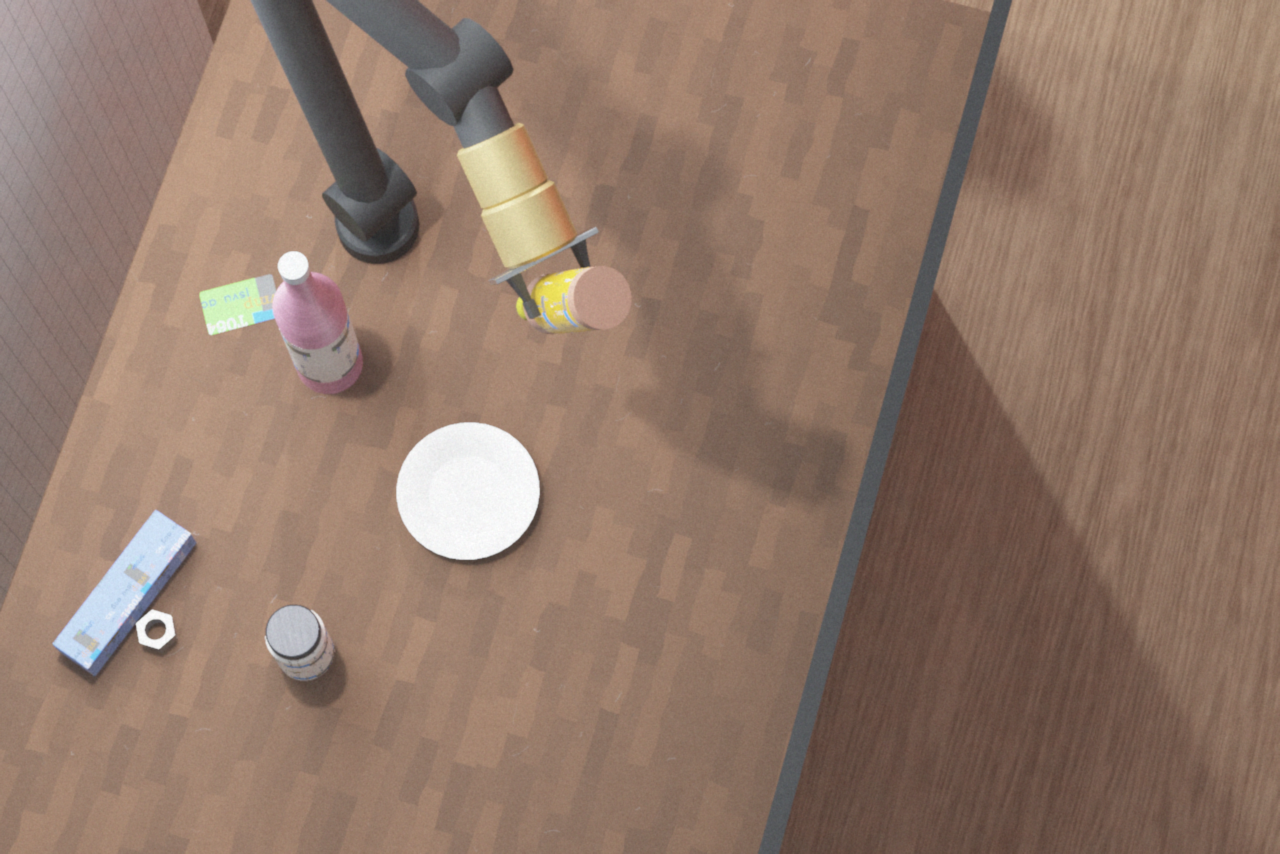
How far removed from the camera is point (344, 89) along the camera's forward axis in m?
2.67

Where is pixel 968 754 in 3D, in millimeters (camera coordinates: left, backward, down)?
(-476, -3711, 475)

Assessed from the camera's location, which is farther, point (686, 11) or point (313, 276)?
point (686, 11)

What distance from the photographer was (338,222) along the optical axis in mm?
2942

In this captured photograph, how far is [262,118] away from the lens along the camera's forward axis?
3.02 m

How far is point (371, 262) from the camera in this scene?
295.4 cm

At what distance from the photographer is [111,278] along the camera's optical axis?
3674 mm

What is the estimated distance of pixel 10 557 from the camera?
356.8 centimetres

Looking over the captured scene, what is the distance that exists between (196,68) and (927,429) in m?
1.22

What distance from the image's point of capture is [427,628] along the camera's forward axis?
282.8 centimetres

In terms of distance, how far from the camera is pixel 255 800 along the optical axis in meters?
2.77

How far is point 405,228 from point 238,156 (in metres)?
0.23

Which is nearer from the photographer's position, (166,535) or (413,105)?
(166,535)

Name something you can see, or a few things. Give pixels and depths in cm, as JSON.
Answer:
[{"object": "box", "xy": [124, 593], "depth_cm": 280.5}, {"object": "bottle", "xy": [316, 327], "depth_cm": 272.8}]

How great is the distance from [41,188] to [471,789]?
1054 mm

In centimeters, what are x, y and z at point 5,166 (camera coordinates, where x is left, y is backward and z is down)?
(78.2, -315.2, -32.1)

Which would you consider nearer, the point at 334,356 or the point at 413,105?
the point at 334,356

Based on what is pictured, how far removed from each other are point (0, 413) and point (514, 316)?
0.83 metres
